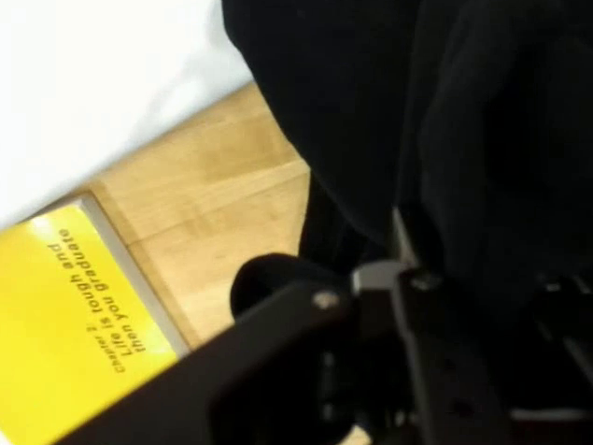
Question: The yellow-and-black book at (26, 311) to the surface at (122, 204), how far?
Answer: approx. 8.2 cm

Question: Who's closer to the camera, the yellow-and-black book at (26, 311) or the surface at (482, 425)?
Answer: the surface at (482, 425)

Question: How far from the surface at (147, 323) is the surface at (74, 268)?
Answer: approx. 4.6 cm

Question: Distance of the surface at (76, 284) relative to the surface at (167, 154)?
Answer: approx. 8.6 cm

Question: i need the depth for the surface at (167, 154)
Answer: approx. 32.4 cm

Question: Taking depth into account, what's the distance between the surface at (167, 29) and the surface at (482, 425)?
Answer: approx. 24.0 cm

